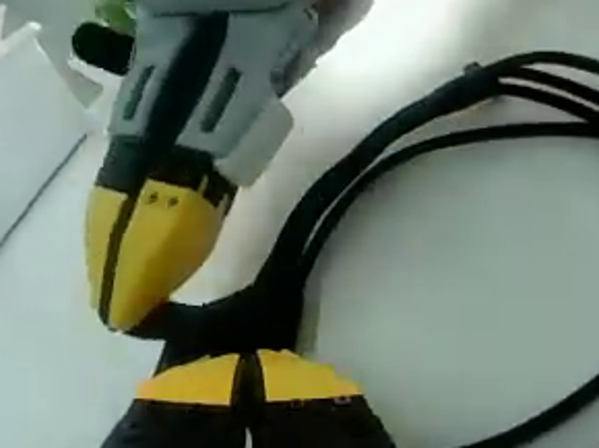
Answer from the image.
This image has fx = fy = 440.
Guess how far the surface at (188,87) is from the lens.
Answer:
163 mm
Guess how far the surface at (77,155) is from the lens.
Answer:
678 mm
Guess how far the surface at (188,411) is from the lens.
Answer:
81 mm
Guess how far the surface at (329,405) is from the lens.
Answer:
87 mm
